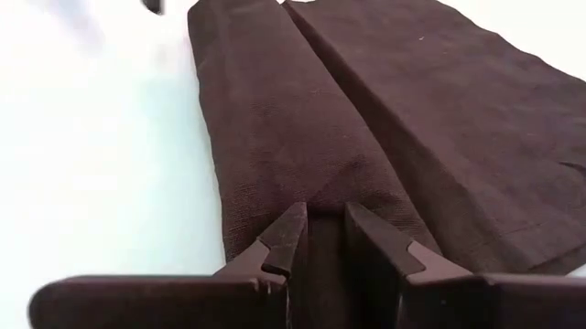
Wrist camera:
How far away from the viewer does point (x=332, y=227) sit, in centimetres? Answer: It's about 11.0 centimetres away.
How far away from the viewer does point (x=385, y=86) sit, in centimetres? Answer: It's about 17.6 centimetres away.
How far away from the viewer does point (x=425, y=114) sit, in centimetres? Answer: It's about 16.7 centimetres away.
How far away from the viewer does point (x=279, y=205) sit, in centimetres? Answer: It's about 11.4 centimetres away.
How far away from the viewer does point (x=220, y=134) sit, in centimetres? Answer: It's about 14.1 centimetres away.
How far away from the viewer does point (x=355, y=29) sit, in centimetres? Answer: It's about 21.7 centimetres away.
